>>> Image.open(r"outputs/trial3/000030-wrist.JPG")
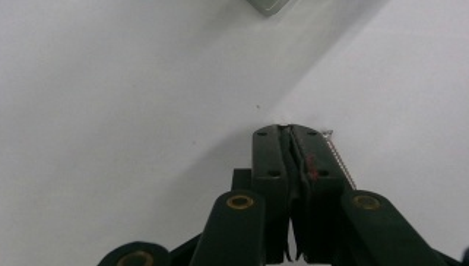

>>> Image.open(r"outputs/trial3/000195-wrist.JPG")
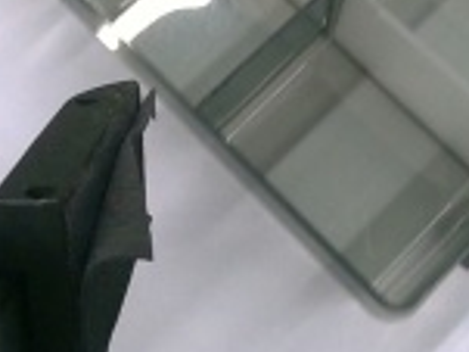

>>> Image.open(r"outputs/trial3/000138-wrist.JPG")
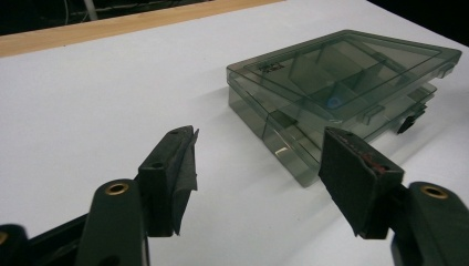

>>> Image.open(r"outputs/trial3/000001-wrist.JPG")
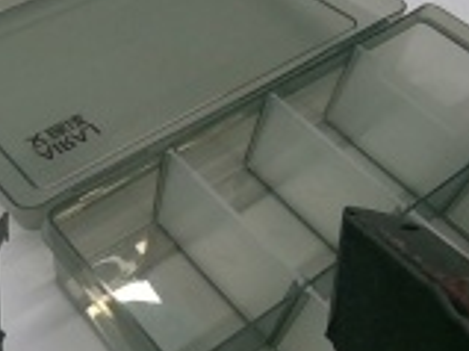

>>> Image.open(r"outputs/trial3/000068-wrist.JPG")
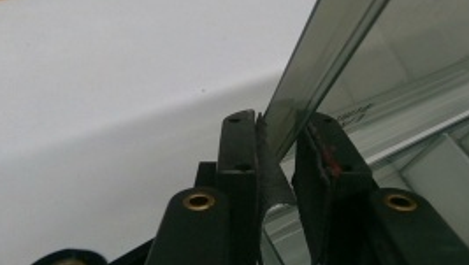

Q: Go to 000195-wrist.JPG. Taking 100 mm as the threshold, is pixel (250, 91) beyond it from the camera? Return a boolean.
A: true
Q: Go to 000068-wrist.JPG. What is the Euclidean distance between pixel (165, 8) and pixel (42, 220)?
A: ~149 mm
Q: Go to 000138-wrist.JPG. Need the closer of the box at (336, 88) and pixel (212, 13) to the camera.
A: Should be the box at (336, 88).
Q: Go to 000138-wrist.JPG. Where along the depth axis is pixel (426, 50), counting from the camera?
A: Estimated at 251 mm.
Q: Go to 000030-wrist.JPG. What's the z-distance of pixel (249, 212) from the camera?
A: About 61 mm from the camera.
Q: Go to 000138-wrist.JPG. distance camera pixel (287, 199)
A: Looks like 205 mm.
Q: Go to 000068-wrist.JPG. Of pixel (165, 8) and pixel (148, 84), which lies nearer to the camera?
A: Pixel (148, 84), I think.
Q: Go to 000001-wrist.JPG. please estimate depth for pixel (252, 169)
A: About 270 mm from the camera.
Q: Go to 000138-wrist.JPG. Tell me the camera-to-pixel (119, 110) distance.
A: Approximately 251 mm.
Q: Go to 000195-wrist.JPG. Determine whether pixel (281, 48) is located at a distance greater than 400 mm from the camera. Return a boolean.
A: false
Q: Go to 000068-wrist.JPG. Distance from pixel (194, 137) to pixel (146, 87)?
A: Looks like 42 mm.
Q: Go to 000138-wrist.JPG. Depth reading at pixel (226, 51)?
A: 346 mm from the camera.
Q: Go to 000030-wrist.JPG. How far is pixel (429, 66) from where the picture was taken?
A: Maybe 107 mm.
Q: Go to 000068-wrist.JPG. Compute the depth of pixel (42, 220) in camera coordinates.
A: Its depth is about 167 mm.
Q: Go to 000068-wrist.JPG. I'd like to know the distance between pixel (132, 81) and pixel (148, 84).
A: 9 mm or so.
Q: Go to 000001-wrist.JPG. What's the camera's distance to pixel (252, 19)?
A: The depth is 331 mm.
